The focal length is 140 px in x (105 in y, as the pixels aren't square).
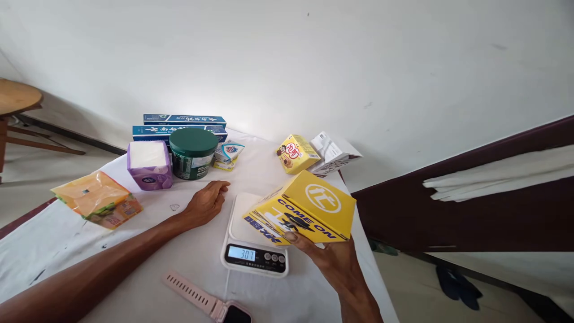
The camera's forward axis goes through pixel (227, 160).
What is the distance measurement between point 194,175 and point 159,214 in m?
0.134

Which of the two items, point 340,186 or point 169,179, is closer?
point 169,179

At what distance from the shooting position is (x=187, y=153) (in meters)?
0.285

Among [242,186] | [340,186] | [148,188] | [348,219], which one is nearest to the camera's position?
[348,219]

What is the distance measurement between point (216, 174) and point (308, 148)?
0.309m

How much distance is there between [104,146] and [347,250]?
4.789 ft

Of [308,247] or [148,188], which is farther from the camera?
[148,188]

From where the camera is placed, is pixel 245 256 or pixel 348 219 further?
pixel 245 256

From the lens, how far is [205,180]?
407mm

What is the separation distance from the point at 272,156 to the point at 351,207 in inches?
13.91

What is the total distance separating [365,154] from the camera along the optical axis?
0.715m

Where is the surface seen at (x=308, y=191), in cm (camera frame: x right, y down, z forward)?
(11.8, 6.1, 21.1)

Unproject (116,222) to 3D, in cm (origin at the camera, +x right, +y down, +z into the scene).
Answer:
(-19.8, 14.6, 25.4)

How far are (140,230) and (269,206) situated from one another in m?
0.251

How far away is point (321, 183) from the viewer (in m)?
0.234

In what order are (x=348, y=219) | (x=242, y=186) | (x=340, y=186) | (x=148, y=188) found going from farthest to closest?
1. (x=340, y=186)
2. (x=242, y=186)
3. (x=148, y=188)
4. (x=348, y=219)

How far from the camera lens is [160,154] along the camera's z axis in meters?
0.294

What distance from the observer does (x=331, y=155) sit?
430 mm

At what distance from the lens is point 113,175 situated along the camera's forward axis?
1.115ft

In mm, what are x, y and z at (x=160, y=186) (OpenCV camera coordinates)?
(-162, 82, 343)

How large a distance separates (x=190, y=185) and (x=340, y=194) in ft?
1.044

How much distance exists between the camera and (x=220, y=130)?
16.19 inches

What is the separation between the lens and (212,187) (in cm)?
32.6
